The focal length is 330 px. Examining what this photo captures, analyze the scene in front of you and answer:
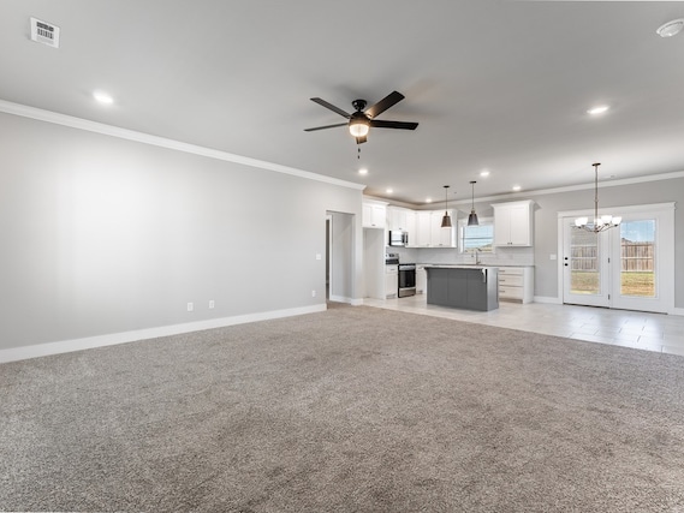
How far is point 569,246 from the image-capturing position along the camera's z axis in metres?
7.85

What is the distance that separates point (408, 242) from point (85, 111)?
7.80 meters

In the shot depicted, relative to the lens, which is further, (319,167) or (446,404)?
(319,167)

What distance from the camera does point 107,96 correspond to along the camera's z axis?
3.36 m

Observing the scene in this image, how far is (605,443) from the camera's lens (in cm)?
209

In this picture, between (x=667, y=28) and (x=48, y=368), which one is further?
(x=48, y=368)

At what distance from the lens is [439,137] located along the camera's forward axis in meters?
4.61

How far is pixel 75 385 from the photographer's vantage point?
2880mm

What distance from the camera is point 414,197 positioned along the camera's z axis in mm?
9320

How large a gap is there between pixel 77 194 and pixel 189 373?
2.64 m

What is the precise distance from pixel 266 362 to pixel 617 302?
25.0ft

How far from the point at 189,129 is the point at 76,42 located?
5.72 feet

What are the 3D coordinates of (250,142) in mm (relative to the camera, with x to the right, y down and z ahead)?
(-1331, -1657, 4757)

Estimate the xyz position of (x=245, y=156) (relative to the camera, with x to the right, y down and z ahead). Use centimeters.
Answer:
(-160, -166, 544)

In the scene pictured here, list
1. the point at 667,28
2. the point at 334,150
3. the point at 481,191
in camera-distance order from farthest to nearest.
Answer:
the point at 481,191 → the point at 334,150 → the point at 667,28

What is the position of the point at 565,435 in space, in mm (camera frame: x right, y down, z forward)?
(1430, 1148, 2166)

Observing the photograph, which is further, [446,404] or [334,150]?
[334,150]

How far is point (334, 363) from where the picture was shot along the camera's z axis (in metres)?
3.54

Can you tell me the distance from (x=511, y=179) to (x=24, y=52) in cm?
763

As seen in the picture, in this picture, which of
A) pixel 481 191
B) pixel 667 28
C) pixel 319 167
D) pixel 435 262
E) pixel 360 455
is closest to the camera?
pixel 360 455

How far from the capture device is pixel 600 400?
2.71 meters

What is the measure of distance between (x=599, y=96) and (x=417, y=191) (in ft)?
16.6

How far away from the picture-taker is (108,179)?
13.6ft
